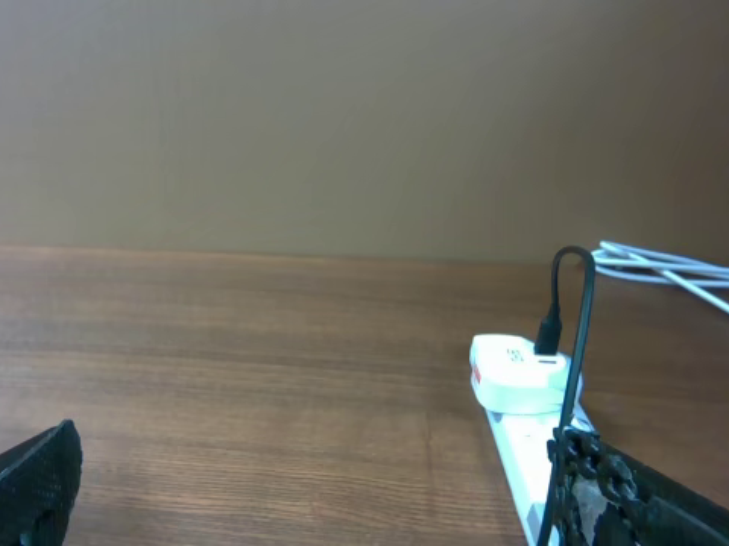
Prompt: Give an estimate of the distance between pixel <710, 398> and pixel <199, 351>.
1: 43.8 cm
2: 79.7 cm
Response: 1

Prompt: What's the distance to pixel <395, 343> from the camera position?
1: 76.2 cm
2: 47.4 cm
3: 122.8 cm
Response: 2

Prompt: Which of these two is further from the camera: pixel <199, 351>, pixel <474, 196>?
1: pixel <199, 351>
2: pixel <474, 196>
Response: 2

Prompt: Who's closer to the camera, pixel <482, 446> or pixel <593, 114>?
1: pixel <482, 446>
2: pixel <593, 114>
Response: 1

